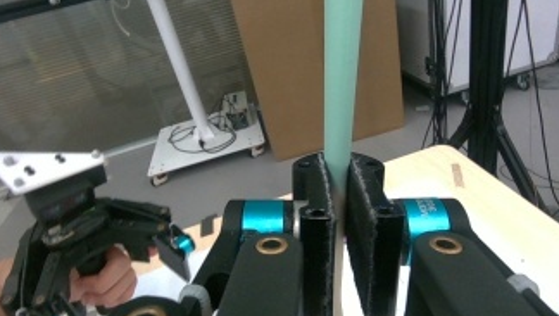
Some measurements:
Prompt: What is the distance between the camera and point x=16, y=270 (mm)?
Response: approx. 271 millimetres

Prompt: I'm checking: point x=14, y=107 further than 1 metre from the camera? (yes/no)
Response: yes

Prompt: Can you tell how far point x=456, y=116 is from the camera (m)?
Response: approx. 1.947 metres

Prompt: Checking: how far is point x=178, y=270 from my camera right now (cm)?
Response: approx. 28.4 centimetres

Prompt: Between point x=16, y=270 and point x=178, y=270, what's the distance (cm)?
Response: approx. 11.2 centimetres

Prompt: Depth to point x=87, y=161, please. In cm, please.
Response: approx. 30.1 centimetres

